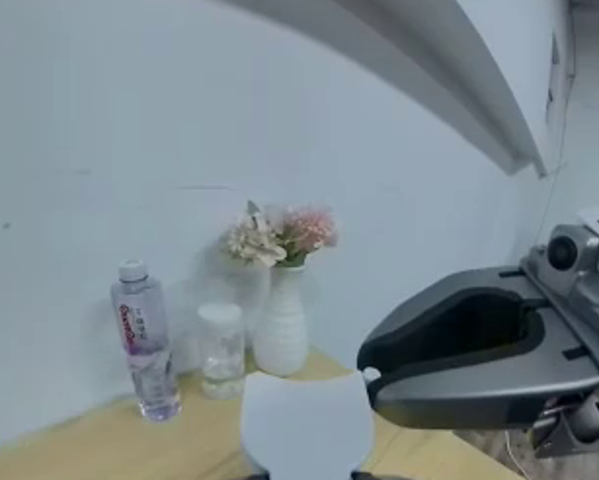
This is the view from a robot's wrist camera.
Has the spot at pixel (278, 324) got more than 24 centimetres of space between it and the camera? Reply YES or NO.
YES.
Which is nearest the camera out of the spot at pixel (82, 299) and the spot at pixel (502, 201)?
The spot at pixel (82, 299).
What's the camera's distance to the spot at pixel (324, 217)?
40.4 centimetres.
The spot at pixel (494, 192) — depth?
150.9 centimetres.
